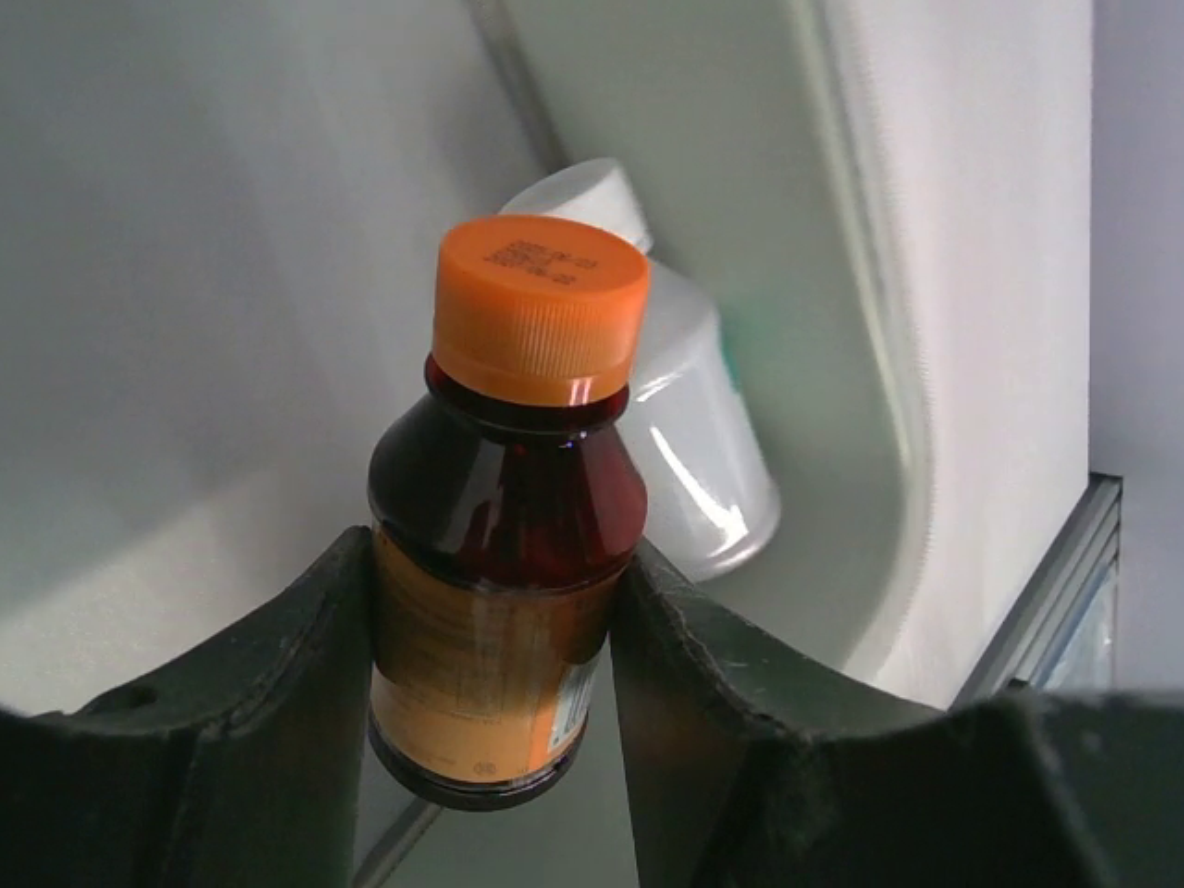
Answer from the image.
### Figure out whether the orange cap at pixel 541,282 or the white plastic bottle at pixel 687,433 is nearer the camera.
The nearer one is the orange cap.

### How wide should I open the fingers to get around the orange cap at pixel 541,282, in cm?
2.7 cm or so.

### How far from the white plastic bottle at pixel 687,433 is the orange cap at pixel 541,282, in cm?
About 9.2 cm, straight-line.

